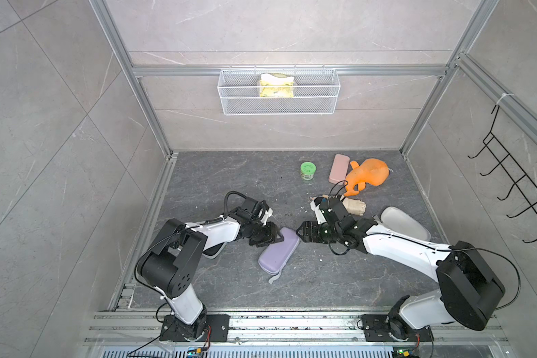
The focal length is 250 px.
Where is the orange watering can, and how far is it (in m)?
(375, 171), 1.056 m
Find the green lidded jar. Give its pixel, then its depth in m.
(308, 169), 1.102 m
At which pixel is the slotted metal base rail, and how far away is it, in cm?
(239, 339), 74.3 cm
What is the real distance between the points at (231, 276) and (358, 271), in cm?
44.3
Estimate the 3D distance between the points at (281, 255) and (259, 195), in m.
0.29
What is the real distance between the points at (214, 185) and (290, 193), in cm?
34.1
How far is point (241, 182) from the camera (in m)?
1.11
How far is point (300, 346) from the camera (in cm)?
72.4
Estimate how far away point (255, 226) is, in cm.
79.9
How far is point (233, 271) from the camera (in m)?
0.87
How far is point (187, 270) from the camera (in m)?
0.47
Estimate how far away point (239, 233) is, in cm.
69.3
